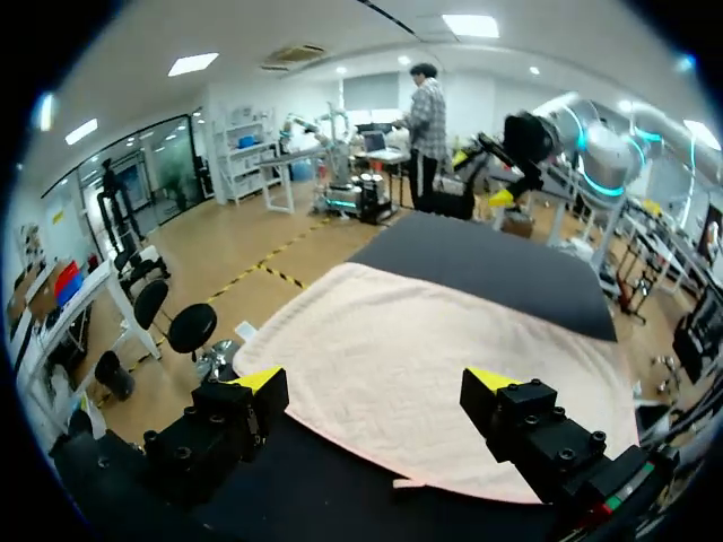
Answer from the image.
The dark grey worktop at <485, 262> and pixel <558, 328>: which is further from the camera? Return JSON.
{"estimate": "dark grey worktop at <485, 262>"}
So how far is pixel <304, 227> from the dark grey worktop at <485, 262>, in m? Return JSON.
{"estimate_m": 2.169}
Which of pixel <228, 333> and pixel <507, 155> is at the front, depth-wise? Return JSON.
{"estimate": "pixel <507, 155>"}
